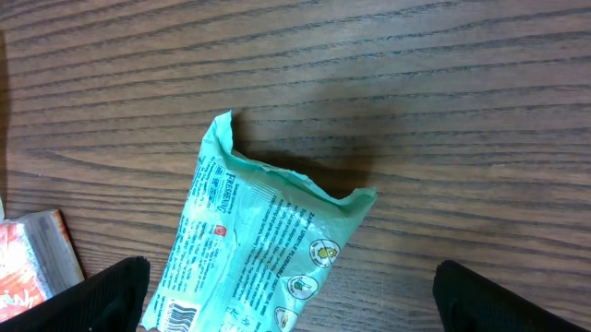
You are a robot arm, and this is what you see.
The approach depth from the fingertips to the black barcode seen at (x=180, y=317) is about 3.0 cm.
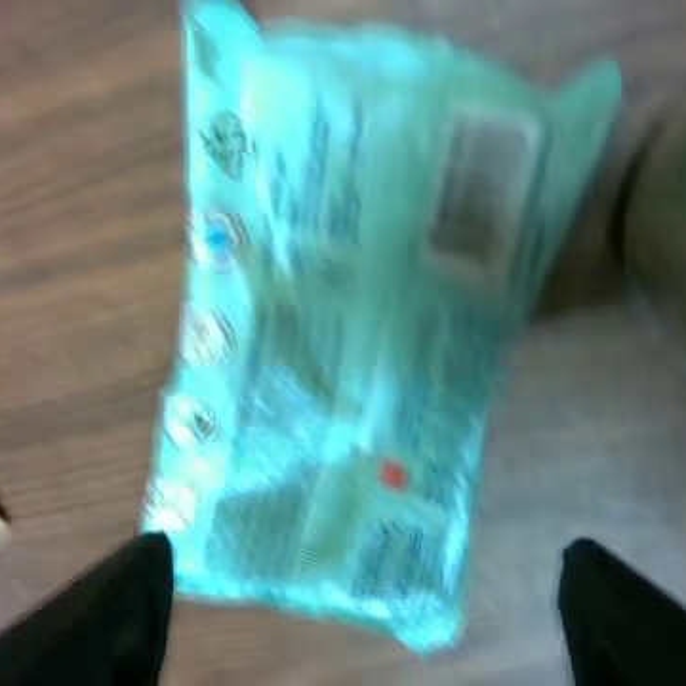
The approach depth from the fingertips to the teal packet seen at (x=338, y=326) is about 4.8 cm.
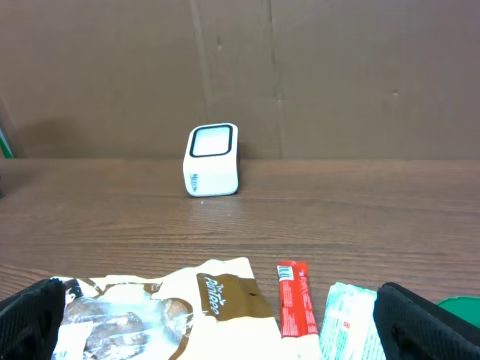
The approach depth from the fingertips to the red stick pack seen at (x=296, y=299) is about 15.2 cm.
